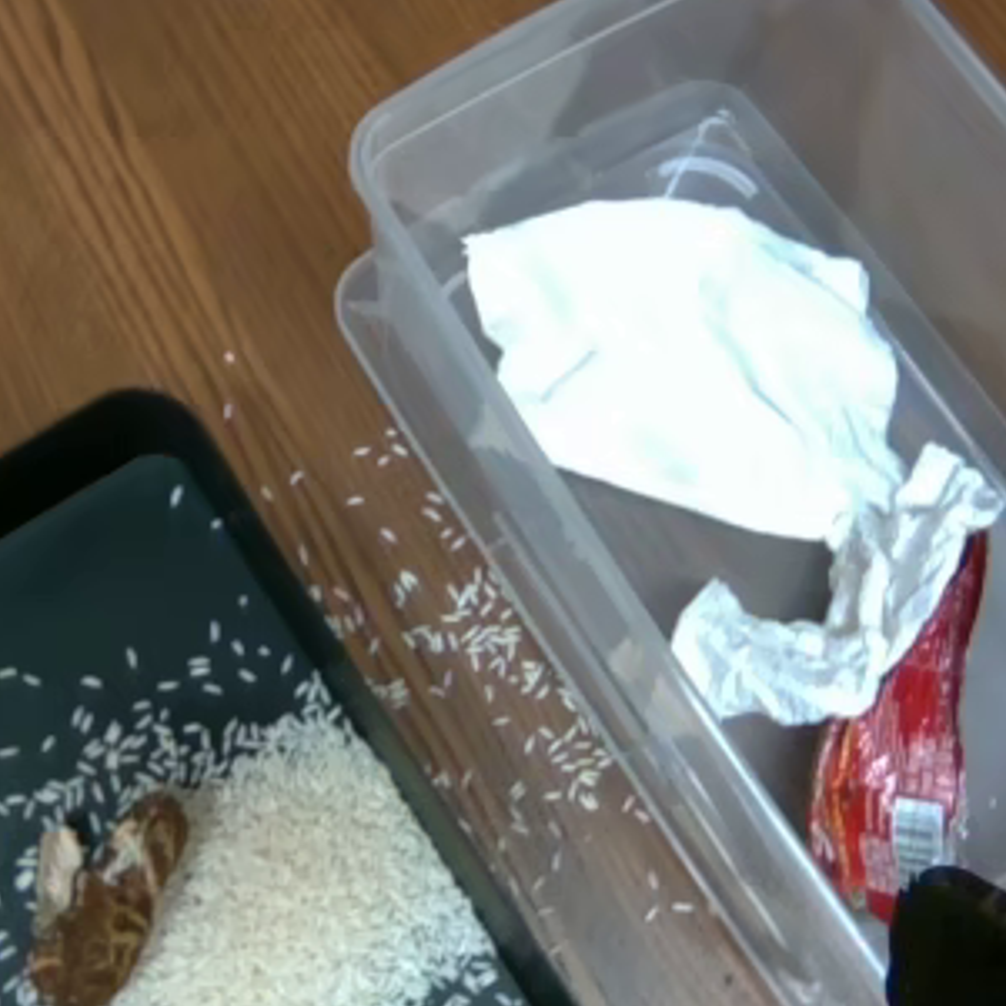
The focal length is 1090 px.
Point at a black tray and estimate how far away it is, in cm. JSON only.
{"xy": [48, 569], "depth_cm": 38.5}
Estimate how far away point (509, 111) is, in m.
0.34
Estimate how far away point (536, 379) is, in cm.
39.3
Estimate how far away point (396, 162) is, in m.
0.33
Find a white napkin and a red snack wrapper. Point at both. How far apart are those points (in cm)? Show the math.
White napkin: at (700, 362), depth ~ 39.1 cm
Red snack wrapper: at (887, 797), depth ~ 35.8 cm
Difference across the image ~ 15.8 cm
Depth difference = 39.1 - 35.8 = 3.3 cm
Straight-line distance = sqrt(difference across the image**2 + depth difference**2) = sqrt(15.8**2 + 3.3**2) = 16.1 cm
